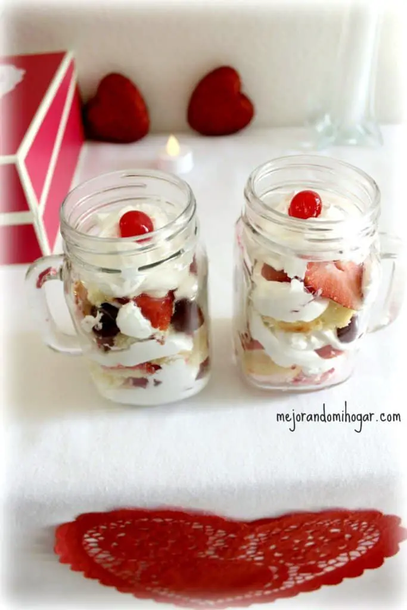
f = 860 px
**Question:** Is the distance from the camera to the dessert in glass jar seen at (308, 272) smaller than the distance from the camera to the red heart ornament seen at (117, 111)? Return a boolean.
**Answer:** True

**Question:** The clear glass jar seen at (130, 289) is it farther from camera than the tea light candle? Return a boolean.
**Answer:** False

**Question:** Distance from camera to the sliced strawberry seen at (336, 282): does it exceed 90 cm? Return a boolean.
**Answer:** False

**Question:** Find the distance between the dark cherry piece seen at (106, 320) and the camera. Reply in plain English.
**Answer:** Close to 45.7 cm.

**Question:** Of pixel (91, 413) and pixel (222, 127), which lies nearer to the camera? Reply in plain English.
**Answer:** That's pixel (91, 413).

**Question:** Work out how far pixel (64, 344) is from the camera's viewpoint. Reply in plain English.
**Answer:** Close to 52.7 cm.

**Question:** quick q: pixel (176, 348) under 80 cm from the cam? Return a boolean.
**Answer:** True

